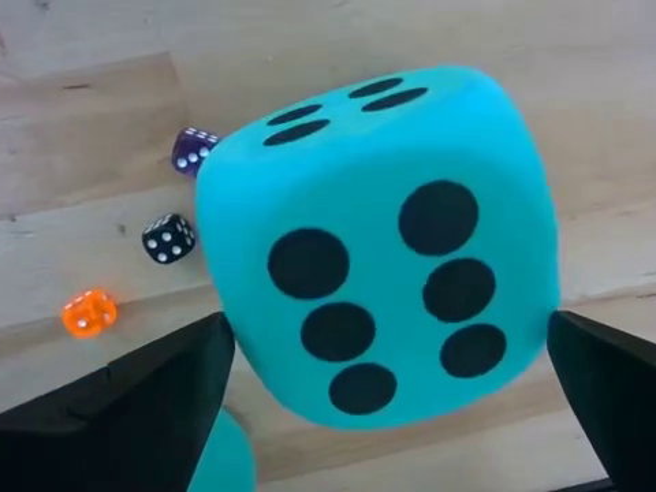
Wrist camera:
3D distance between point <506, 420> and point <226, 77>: 21.5 cm
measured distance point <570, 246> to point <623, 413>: 12.7 cm
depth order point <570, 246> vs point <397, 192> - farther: point <570, 246>
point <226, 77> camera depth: 15.2 cm
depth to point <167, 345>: 8.6 cm
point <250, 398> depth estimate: 21.3 cm
